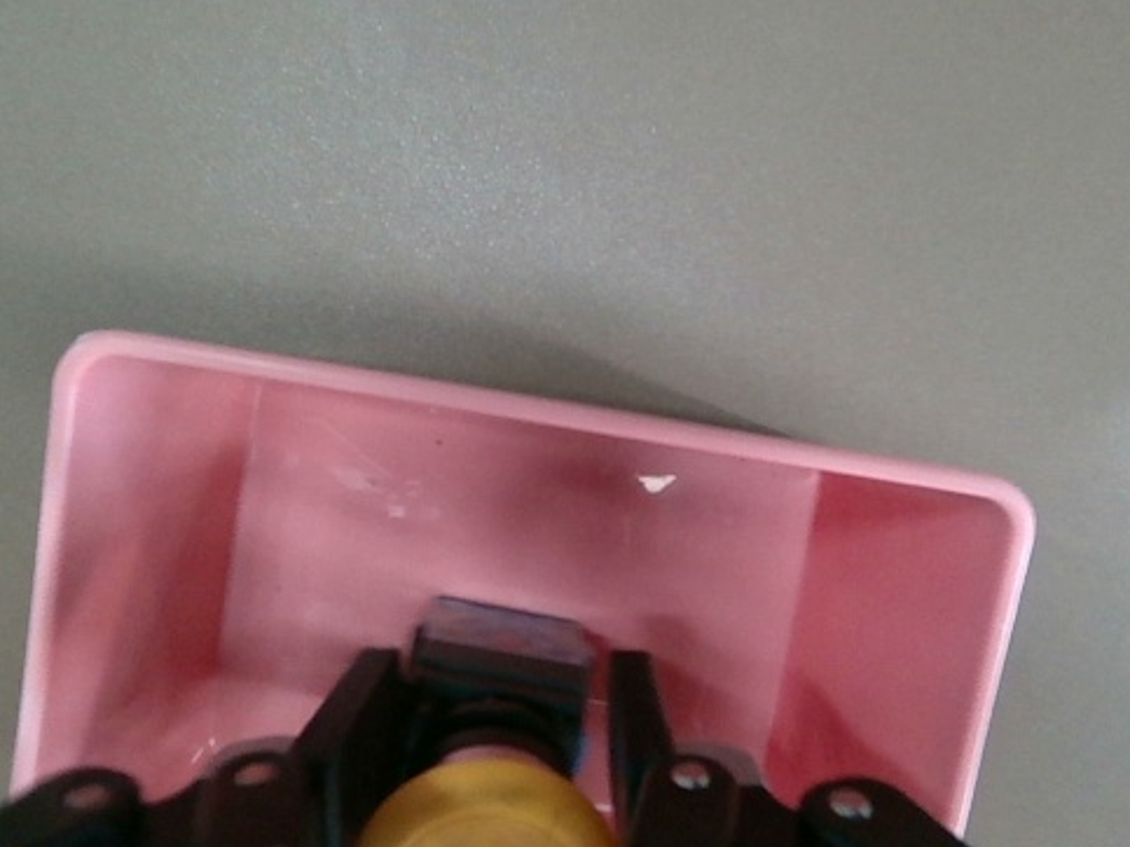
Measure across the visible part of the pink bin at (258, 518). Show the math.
Actual span ~ 14.2 cm
Edge pixels: (38, 557), (1002, 659)
Span in pixels = sqrt((1002 - 38)**2 + (659 - 557)**2) = 969 px
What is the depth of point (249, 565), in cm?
19.9
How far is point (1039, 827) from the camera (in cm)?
21.6
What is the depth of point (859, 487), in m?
0.187
